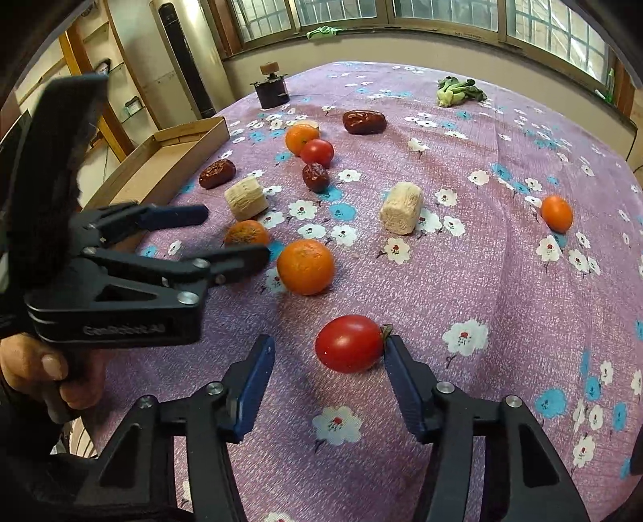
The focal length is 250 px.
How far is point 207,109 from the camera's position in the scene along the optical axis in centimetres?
144.2

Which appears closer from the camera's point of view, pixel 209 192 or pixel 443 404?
pixel 443 404

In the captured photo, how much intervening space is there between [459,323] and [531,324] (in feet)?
0.18

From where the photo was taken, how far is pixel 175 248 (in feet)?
0.67

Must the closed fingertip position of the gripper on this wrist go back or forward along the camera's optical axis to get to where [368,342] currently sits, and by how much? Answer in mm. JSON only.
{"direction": "back", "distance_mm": 20}

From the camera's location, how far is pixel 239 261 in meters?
0.12

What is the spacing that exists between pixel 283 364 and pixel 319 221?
0.359 ft

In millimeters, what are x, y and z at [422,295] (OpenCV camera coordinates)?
(57, 11, 141)

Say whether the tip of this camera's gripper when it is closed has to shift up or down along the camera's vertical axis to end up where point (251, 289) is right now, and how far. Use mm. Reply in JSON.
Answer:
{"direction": "up", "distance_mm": 28}

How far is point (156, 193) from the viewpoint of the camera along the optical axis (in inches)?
8.91

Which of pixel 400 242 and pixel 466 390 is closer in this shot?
pixel 466 390

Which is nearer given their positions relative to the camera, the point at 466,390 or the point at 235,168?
the point at 466,390

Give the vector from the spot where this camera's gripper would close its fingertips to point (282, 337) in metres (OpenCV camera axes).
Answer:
(-0.028, -0.001, 0.013)

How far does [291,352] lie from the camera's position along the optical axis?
13.7 centimetres

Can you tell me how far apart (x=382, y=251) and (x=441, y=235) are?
0.05m

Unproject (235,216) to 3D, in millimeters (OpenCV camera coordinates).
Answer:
(-77, -50, 191)

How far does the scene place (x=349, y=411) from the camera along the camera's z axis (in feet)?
0.38

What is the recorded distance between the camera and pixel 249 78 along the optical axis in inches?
56.61

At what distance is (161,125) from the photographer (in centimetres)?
144.2

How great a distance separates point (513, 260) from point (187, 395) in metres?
0.24

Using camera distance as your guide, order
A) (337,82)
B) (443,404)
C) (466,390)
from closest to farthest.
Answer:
(443,404) < (466,390) < (337,82)

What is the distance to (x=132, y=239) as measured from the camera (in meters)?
0.21

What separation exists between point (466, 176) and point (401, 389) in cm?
19.3

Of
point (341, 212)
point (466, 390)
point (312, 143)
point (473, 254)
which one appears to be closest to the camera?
point (466, 390)

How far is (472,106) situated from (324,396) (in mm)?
453

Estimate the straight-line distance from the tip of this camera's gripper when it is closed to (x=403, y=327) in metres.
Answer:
0.04

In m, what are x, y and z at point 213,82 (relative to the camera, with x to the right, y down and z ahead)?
(-0.874, -1.480, 1.295)
